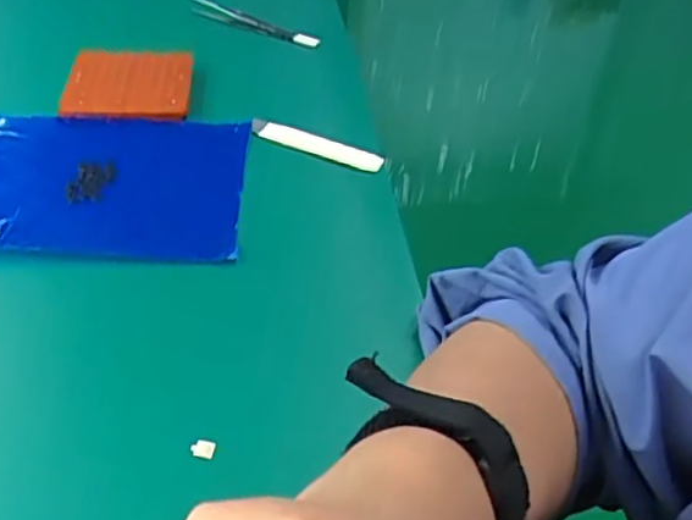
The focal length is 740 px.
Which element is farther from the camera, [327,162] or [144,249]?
[327,162]

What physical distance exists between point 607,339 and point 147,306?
9.91 inches

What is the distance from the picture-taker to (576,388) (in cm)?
29.3

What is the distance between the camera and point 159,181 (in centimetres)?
47.2

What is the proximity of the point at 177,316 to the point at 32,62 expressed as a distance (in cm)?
124.6

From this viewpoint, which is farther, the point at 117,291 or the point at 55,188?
the point at 55,188

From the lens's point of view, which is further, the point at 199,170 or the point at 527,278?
the point at 199,170

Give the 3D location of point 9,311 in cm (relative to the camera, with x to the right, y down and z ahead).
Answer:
(-18.2, 2.8, 39.4)

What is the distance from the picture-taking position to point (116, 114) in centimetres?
52.1

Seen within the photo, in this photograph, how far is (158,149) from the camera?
0.491 metres

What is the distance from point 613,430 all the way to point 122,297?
268mm

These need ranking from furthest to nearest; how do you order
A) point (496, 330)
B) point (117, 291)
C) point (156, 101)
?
point (156, 101), point (117, 291), point (496, 330)

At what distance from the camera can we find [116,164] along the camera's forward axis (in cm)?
48.5

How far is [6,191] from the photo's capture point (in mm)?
465

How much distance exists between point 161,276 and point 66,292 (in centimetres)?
5.3

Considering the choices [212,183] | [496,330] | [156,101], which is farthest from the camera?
[156,101]

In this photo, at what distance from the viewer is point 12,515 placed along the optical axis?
0.308 m

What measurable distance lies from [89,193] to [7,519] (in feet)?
0.730

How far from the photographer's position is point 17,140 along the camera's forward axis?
0.498m

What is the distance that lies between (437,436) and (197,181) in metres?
0.287

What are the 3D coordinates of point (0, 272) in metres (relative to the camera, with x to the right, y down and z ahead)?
(-0.192, 0.007, 0.406)

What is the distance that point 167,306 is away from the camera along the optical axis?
0.424 meters

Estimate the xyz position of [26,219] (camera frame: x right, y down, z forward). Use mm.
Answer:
(-196, -25, 447)
